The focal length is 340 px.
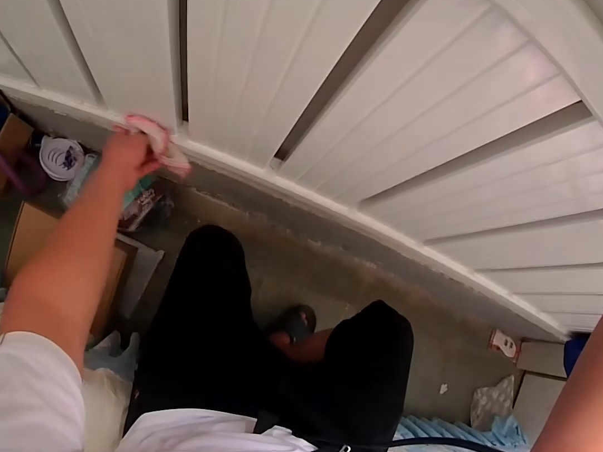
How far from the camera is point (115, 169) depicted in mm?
420

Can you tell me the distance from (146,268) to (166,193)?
227mm

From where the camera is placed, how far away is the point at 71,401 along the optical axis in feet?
0.603

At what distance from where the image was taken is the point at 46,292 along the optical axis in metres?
0.242

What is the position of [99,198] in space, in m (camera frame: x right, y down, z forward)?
(-0.242, -0.036, 0.361)

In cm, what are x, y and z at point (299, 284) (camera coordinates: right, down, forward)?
(-0.5, 19.5, 114.1)

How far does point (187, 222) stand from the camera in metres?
1.041

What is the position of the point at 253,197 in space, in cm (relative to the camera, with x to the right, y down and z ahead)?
(-15.0, -9.2, 107.9)

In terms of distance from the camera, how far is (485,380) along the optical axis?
134.5cm

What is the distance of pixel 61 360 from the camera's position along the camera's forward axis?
8.11 inches

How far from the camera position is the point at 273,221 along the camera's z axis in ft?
3.629

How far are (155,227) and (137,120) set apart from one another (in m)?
0.525

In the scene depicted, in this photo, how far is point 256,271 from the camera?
1.109m

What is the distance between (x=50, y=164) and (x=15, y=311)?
84.0 centimetres

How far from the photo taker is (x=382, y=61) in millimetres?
247
